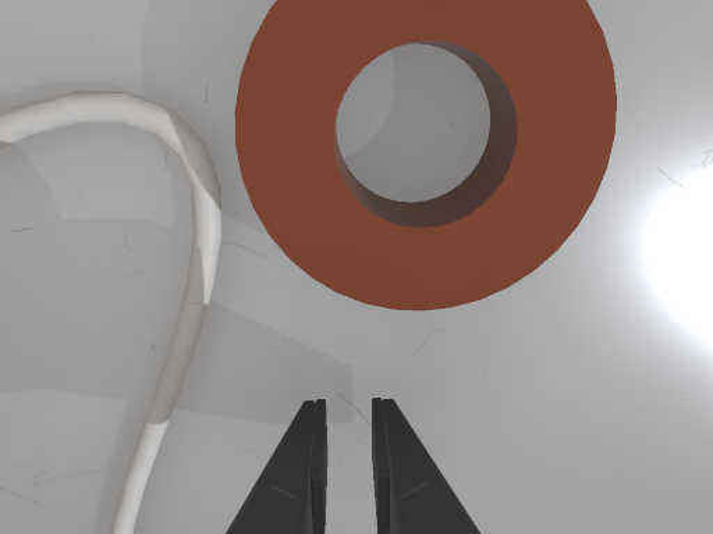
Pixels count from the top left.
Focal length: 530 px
Calculate the tool-frame translation, excluding approach, that aligns the gripper with the roll of tape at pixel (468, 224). Reply in plain English.
0.9 inches right and 2.1 inches up to line up with the roll of tape.
Does the spot at pixel (641, 509) lie on the left-hand or right-hand side of the gripper? Tell me briefly.
The spot at pixel (641, 509)? right.
Left/right offset of the spot at pixel (234, 160) with respect to the end effector? Tell me briefly.
Roughly 0.9 inches left for the spot at pixel (234, 160).
Determine the left-right offset of the spot at pixel (616, 198) from the fingertips. Tell me briefly.
Something like 2.3 inches right.
